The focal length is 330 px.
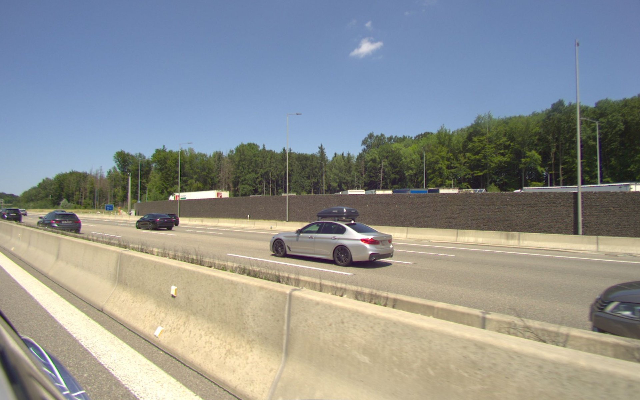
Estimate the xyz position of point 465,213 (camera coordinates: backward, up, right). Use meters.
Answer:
(-24.92, -1.08, 11.29)

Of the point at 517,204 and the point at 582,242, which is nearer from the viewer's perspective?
the point at 582,242

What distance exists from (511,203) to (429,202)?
19.1 feet

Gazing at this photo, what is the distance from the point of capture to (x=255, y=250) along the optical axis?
583 inches

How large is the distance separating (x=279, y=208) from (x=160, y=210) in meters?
31.2

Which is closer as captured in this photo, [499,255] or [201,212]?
[499,255]

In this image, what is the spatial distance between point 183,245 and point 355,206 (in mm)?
18228

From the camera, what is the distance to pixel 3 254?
10.5m

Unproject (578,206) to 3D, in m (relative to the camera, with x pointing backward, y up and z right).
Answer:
(-20.61, -0.47, 16.31)

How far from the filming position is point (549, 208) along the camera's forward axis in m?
21.5

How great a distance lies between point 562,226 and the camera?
21.1 meters

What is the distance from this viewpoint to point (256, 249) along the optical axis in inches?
617

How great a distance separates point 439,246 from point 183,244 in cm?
1332

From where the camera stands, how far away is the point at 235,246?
16.9 meters

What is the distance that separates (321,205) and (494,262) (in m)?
22.7

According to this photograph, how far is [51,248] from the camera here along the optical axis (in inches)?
290

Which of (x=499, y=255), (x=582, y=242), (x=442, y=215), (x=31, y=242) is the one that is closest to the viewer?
(x=31, y=242)

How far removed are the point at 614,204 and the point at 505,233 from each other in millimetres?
6465

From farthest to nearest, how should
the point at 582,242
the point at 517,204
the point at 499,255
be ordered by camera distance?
1. the point at 517,204
2. the point at 582,242
3. the point at 499,255

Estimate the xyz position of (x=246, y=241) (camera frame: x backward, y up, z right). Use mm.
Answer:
(-20091, -2513, -4149)

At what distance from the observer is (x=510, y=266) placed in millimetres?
11532

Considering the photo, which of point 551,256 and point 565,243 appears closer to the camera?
point 551,256

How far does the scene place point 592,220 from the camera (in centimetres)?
2014
